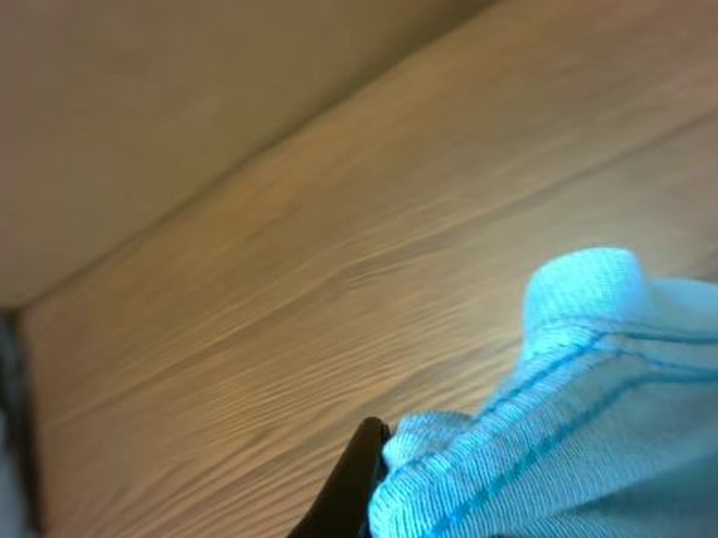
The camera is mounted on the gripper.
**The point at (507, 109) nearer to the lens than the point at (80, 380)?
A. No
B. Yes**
B. Yes

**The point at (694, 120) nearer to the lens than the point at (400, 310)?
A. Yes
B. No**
A. Yes

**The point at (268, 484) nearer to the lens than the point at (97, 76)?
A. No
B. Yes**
A. No

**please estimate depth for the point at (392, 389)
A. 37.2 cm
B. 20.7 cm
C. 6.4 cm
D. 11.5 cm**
A. 37.2 cm

